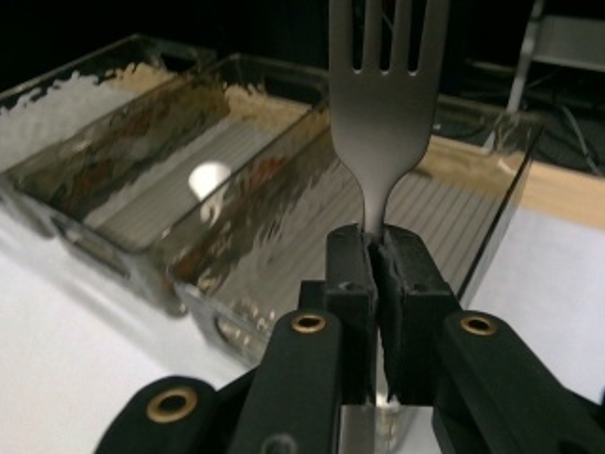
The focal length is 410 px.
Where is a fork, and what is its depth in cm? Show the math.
Pixel: (382, 99)
Edges: (331, 120), (432, 120)
Apparent size = 432 − 331 = 101 px
Physical size ≈ 2.3 cm
Depth = focal length × physical size / apparent size = 410 × 2.3 / 101 = 9.3 cm
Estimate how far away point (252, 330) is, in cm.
21.0
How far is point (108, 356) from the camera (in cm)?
28.9
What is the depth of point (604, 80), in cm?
167.7
